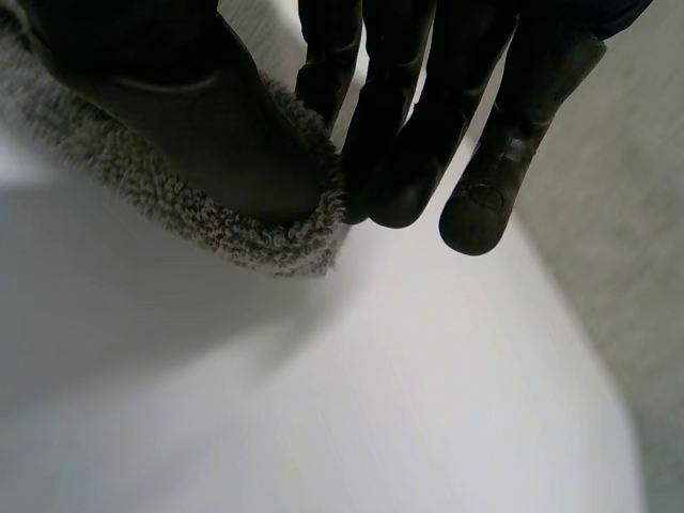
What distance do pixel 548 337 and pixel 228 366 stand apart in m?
0.41

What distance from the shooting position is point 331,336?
199mm

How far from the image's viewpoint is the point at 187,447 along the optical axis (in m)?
0.13

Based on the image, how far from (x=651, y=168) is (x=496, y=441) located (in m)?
0.42

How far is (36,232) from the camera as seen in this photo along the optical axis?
12.0 centimetres

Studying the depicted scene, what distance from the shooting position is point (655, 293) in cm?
53.2

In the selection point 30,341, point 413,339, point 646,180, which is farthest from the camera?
point 646,180

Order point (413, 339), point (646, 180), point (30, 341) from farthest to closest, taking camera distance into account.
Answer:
point (646, 180) → point (413, 339) → point (30, 341)

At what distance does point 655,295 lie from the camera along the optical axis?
533mm

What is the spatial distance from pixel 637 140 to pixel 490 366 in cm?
38.1

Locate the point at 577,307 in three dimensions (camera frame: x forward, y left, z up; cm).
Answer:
(58.4, -33.4, -7.6)

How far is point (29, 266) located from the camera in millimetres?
117

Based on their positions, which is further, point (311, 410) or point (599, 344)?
point (599, 344)

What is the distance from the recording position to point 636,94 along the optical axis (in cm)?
49.4

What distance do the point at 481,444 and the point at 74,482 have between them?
0.748 ft

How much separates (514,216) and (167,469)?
570mm

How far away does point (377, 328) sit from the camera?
0.23 metres

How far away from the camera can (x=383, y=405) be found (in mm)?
206

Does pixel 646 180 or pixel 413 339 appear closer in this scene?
pixel 413 339

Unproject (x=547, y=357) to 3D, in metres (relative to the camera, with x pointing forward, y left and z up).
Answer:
(0.430, -0.215, -0.107)

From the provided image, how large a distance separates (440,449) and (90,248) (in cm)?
19.6

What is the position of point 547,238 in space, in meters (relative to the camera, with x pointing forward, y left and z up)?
(0.582, -0.291, 0.020)

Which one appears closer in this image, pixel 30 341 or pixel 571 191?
pixel 30 341
